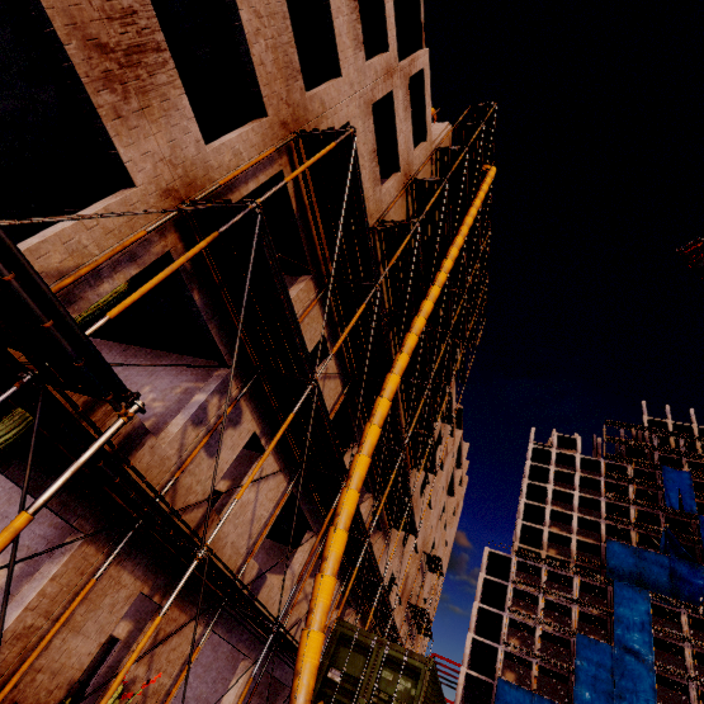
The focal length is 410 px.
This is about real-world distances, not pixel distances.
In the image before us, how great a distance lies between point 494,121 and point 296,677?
2811cm

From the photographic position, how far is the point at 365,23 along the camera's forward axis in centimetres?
1455

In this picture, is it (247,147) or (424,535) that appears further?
(424,535)

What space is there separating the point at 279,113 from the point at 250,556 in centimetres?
1085

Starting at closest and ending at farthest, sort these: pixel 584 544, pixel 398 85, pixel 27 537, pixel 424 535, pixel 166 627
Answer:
pixel 27 537
pixel 166 627
pixel 398 85
pixel 424 535
pixel 584 544

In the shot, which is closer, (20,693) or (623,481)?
(20,693)

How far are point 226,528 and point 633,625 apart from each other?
203 feet

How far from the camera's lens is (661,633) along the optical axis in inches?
2069

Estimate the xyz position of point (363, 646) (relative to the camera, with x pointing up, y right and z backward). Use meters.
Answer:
(-7.01, 0.27, -9.44)

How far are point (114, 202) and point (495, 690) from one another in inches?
2507

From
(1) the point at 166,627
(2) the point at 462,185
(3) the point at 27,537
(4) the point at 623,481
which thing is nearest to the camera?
(3) the point at 27,537

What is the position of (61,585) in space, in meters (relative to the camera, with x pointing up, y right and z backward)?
(-3.65, -4.53, -6.20)

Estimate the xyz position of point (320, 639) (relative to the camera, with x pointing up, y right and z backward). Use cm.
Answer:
(-543, -60, -747)

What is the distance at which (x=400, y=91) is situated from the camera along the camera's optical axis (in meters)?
15.7

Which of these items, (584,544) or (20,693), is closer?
(20,693)

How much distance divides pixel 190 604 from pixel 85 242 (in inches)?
308

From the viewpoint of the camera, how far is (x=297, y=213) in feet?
35.0

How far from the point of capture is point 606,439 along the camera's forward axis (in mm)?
74313

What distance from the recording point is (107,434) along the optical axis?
3.10m

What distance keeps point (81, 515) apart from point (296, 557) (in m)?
8.82

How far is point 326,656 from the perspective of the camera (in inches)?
371

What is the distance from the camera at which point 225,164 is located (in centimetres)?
819

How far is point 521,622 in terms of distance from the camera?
5304 cm
